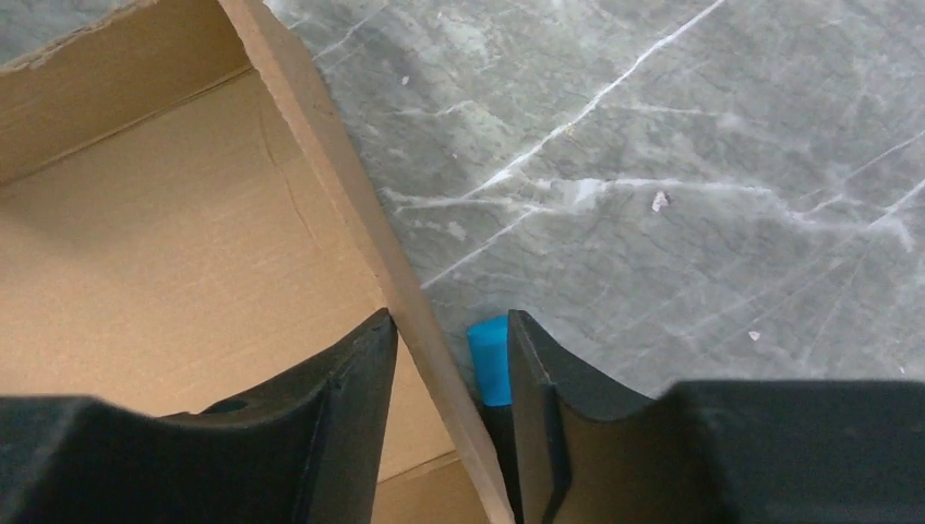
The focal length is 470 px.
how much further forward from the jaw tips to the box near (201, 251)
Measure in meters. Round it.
Still 0.04m.
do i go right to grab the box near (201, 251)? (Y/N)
N
